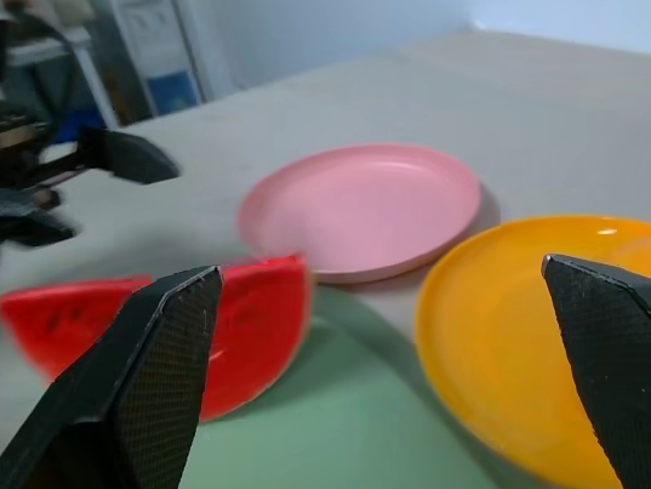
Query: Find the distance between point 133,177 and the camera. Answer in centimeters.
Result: It's 28.7 cm away.
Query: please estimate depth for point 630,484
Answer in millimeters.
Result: It's 72 mm away.
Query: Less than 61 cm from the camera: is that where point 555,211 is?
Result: Yep
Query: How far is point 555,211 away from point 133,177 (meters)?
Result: About 0.290 m.
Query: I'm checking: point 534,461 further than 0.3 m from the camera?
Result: Nope
